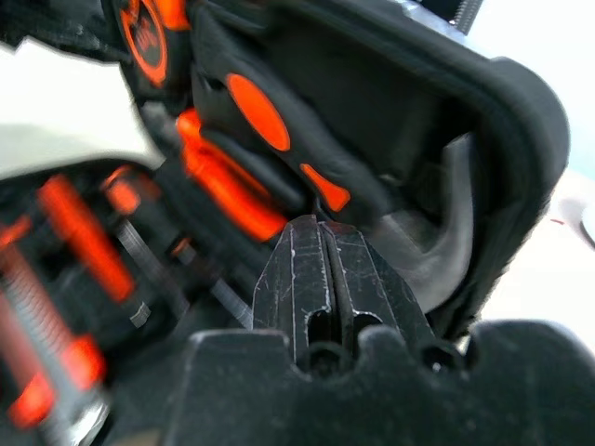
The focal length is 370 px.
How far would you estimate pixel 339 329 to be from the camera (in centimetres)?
6.4

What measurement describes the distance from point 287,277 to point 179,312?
0.128m

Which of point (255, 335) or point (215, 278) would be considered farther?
point (215, 278)

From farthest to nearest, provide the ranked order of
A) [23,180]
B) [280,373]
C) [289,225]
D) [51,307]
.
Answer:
[23,180] > [51,307] > [289,225] > [280,373]

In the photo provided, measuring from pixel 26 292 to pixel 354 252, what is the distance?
16.4cm

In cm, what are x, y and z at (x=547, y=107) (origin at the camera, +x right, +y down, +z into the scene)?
(6.6, -3.0, 9.5)

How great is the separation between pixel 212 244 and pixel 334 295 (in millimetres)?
144

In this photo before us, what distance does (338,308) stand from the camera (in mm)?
65

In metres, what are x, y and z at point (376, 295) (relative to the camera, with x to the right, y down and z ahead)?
(0.014, 0.013, 0.065)

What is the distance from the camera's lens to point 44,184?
0.686ft

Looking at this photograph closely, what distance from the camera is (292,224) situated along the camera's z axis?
91 mm

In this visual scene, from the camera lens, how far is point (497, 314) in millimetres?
205

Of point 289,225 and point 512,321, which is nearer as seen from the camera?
point 512,321

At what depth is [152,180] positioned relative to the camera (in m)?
0.233

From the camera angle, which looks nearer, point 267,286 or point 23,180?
point 267,286

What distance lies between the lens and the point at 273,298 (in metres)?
0.068

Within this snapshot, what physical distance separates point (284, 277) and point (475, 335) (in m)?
0.035

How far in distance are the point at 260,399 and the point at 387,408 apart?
1.8cm

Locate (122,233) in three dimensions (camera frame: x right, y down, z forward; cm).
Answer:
(-9.6, 0.6, 20.5)

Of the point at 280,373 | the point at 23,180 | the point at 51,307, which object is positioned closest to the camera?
the point at 280,373

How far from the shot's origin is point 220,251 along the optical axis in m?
0.198

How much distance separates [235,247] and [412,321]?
0.456 ft

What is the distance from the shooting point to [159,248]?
20.1 centimetres
